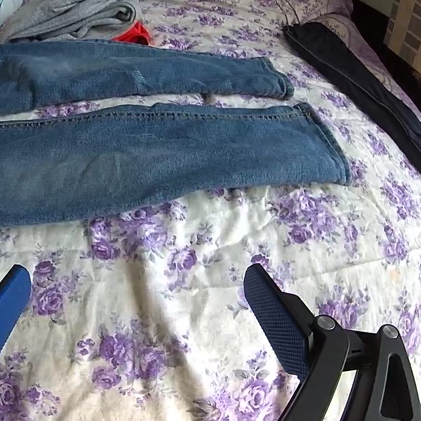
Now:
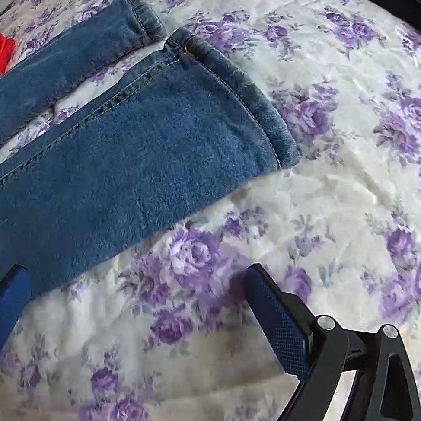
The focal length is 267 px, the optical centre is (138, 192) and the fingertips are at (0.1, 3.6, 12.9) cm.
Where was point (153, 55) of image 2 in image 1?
[290, 107]
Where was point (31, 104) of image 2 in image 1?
[198, 83]
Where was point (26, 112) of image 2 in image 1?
[192, 85]
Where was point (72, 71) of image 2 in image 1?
[236, 84]
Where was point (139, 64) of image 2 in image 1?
[282, 107]
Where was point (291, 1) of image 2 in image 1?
[352, 119]
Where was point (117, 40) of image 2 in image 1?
[270, 86]
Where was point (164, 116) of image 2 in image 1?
[298, 138]
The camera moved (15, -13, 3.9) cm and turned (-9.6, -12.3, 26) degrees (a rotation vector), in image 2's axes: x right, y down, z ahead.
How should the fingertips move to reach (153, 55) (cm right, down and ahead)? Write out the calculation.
Same point in image 1: (290, 107)
Lens distortion: too large to triangulate
Depth by eye ≈ 16.8 cm
Right of the camera ≈ 1.1 cm
Down from the camera ≈ -9.5 cm
From the fingertips = (right, down, depth) − fingertips = (1.1, -9.5, 16.8) − (0.1, 3.6, 12.9) = (1.0, -13.1, 3.9) cm
Between the fingers? no
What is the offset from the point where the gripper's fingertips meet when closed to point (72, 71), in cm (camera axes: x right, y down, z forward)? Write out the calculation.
Same point in image 1: (236, 84)
Lens distortion: too large to triangulate
Depth by eye ≈ 20.2 cm
Right of the camera ≈ -5.5 cm
Down from the camera ≈ -10.1 cm
From the fingertips = (right, down, depth) − fingertips = (-5.5, -10.1, 20.2) − (0.1, 3.6, 12.9) = (-5.6, -13.7, 7.3) cm
Between the fingers? no
